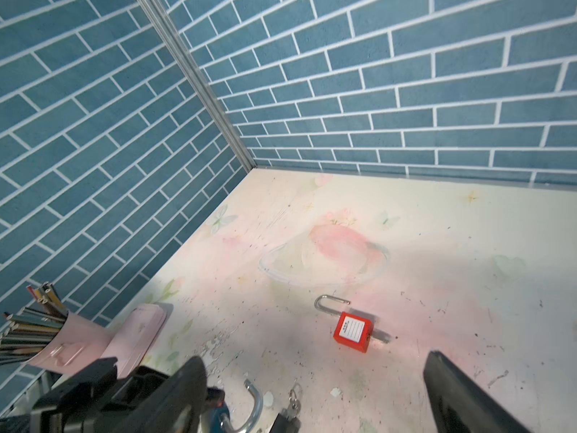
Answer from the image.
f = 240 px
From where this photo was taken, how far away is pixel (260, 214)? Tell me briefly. Pixel (260, 214) sits about 0.659 metres away.
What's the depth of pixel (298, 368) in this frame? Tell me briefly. The depth is 0.350 metres.
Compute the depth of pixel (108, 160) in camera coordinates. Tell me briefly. About 0.642 metres.
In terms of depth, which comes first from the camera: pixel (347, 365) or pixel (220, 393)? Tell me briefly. I'd say pixel (220, 393).
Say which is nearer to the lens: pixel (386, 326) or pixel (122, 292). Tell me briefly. Pixel (386, 326) sits closer.
